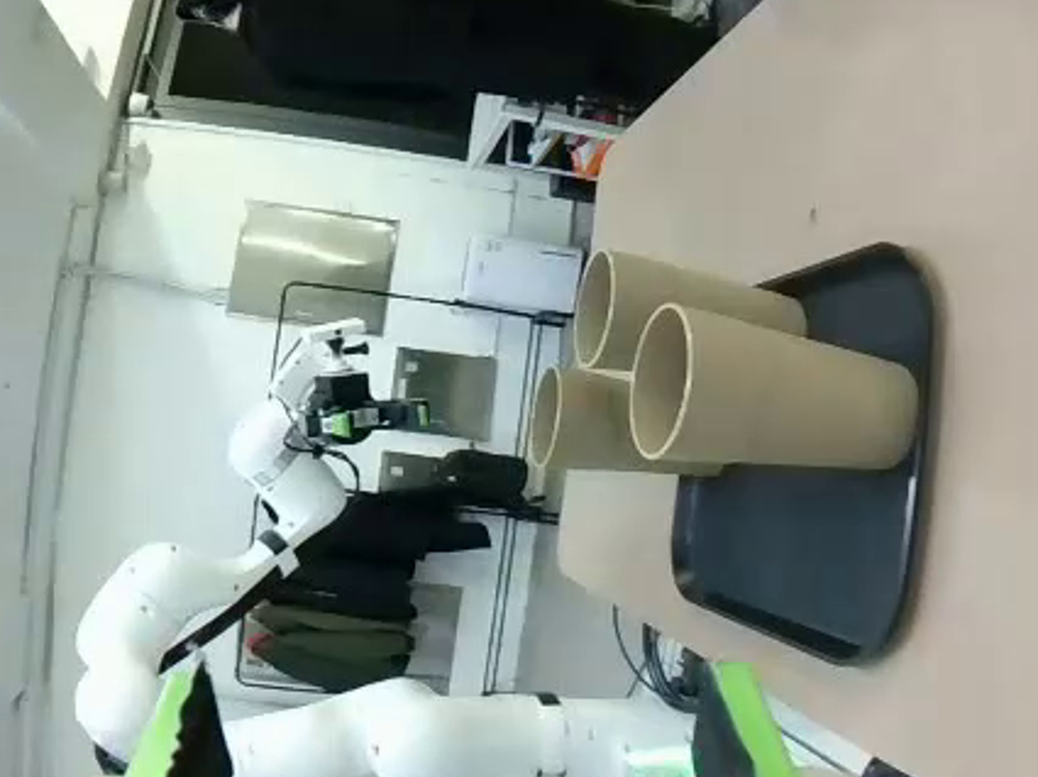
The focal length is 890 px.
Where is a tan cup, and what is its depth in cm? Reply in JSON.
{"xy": [726, 389], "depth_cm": 43.9}
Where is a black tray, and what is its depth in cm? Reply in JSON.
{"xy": [802, 555], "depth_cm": 58.1}
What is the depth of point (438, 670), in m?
4.405
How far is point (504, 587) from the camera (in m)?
4.449
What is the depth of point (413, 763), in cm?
90.5
